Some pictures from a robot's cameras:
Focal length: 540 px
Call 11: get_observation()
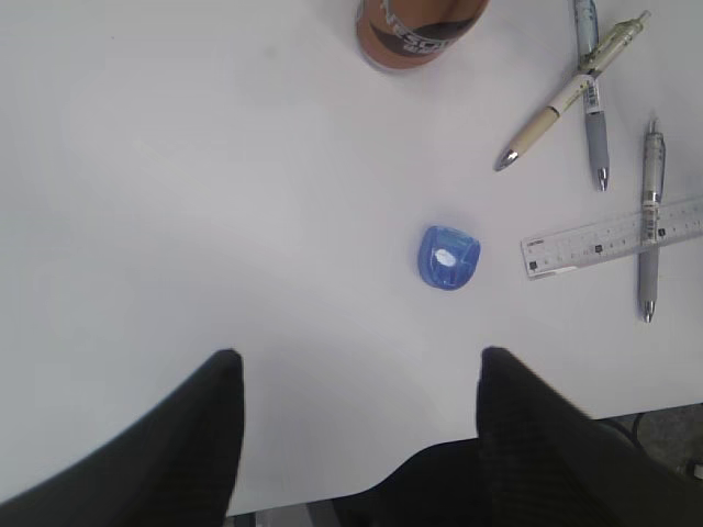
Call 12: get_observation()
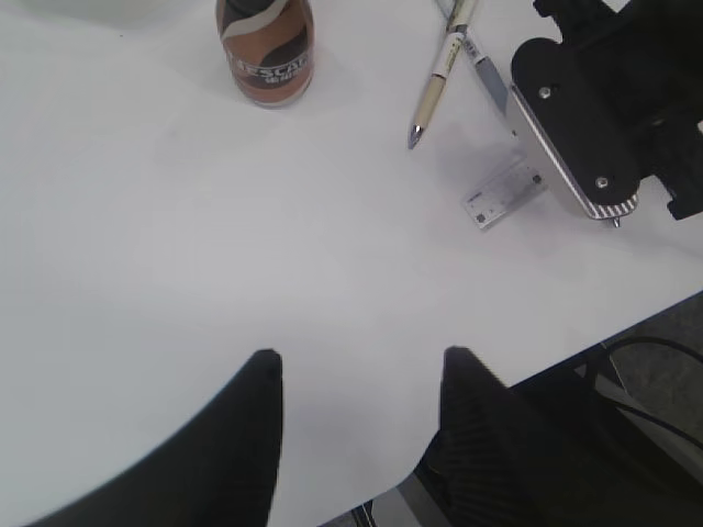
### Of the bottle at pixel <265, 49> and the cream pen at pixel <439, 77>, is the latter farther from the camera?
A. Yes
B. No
A.

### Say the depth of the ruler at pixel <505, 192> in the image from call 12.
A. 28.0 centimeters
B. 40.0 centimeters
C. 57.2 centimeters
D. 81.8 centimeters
B.

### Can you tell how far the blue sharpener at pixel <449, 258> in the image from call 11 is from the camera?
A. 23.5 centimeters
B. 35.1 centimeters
B.

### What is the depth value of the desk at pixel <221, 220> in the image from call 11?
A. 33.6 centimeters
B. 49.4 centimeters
A.

